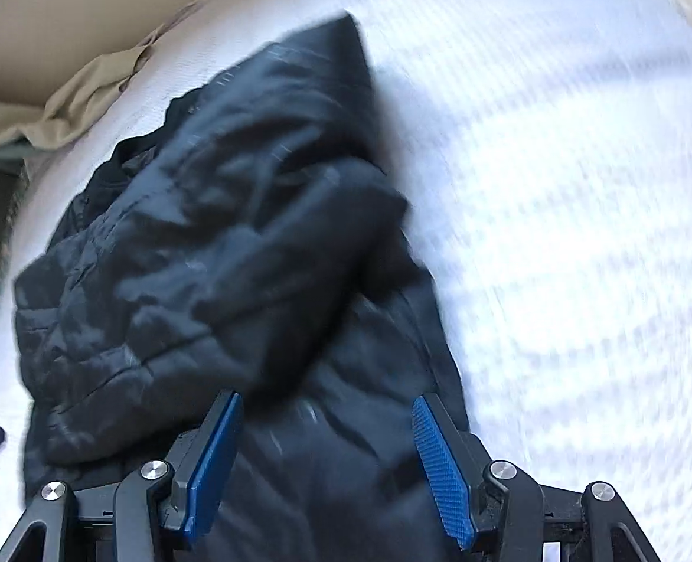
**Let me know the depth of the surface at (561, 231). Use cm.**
15.3 cm

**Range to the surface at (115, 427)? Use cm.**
19.5 cm

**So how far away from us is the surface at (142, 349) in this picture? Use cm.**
18.2 cm

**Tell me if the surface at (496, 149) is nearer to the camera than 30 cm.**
yep

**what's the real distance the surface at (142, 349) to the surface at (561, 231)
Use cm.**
23.1 cm

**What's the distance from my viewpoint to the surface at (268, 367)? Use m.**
0.162 m

